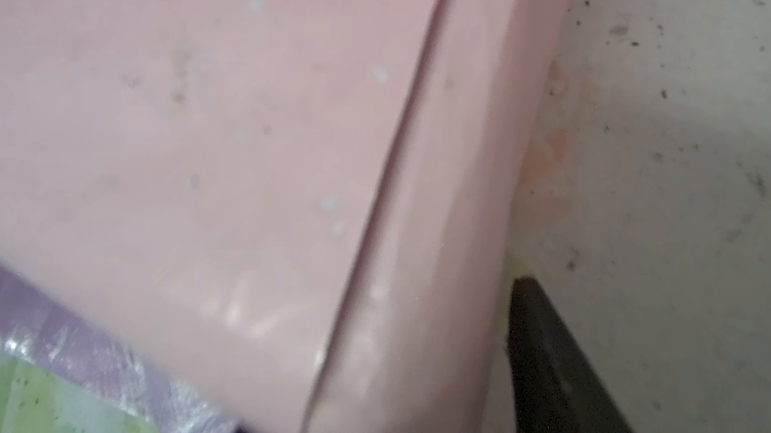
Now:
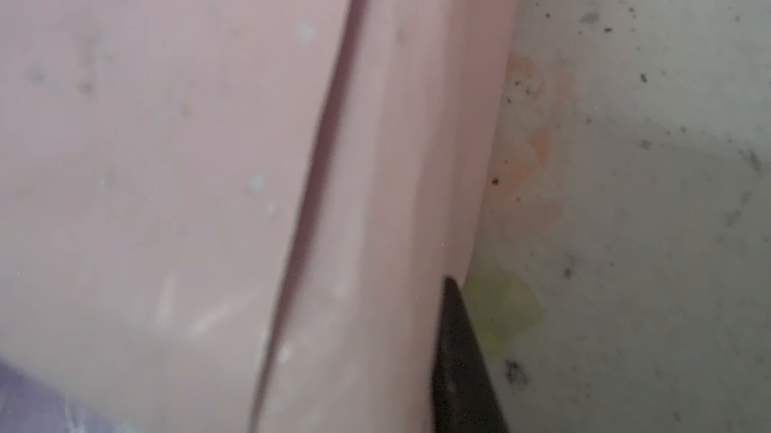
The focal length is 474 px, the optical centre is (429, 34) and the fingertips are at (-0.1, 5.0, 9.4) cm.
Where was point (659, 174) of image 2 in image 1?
[667, 186]
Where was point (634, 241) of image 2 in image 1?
[637, 244]
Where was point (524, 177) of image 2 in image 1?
[539, 173]
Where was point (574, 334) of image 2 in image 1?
[571, 320]
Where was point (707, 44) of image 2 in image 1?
[729, 69]
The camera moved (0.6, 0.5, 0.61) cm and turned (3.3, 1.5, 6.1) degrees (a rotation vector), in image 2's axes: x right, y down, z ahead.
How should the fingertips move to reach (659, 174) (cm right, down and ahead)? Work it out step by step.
In image 1: (667, 186)
Lens distortion: small, but non-square pixels can throw off triangulation
Depth ≈ 10.9 cm
Right of the camera ≈ 5.3 cm
Down from the camera ≈ 3.0 cm
Offset = (right, down, depth) - fingertips = (5.3, 3.0, 10.9) - (-0.1, 5.0, 9.4) = (5.4, -2.0, 1.5) cm
Is that point where the fingertips would close? no
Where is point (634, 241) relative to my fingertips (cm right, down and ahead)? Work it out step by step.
In image 1: (637, 244)
Lens distortion: small, but non-square pixels can throw off triangulation
Depth ≈ 10.7 cm
Right of the camera ≈ 4.6 cm
Down from the camera ≈ 4.3 cm
Offset = (right, down, depth) - fingertips = (4.6, 4.3, 10.7) - (-0.1, 5.0, 9.4) = (4.7, -0.7, 1.3) cm
Is that point where the fingertips would close? maybe
